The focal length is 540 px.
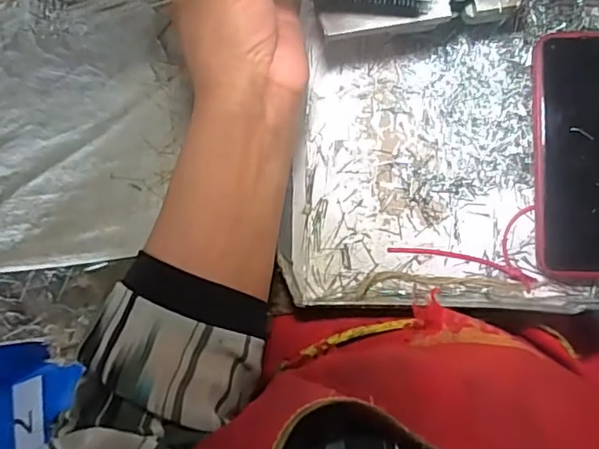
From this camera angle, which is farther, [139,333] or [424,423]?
[139,333]

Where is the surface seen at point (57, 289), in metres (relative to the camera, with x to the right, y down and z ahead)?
(-0.162, 0.041, 0.390)

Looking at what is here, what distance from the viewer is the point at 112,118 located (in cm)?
38.8

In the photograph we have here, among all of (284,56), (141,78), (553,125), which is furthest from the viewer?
(141,78)

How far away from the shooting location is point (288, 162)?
11.58 inches

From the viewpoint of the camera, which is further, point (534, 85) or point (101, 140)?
point (101, 140)

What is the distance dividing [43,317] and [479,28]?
35.4 centimetres

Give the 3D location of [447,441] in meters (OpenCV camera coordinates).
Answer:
(0.062, 0.088, 0.227)

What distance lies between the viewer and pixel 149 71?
1.256 feet

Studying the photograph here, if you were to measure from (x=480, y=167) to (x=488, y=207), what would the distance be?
28 millimetres

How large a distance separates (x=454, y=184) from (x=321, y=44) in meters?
0.133

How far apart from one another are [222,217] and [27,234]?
0.183 m

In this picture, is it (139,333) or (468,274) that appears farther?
(468,274)

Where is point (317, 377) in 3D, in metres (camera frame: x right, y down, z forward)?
(0.010, 0.075, 0.278)

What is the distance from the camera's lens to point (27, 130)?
15.25 inches

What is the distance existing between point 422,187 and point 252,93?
0.480 ft

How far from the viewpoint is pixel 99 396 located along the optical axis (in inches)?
11.19

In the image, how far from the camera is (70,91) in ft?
1.269

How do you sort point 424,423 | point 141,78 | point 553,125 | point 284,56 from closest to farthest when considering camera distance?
point 424,423, point 284,56, point 553,125, point 141,78

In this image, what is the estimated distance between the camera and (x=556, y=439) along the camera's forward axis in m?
0.219

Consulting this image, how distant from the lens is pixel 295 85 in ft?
0.907

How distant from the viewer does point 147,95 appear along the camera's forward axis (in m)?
0.383

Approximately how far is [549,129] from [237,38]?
0.211 m
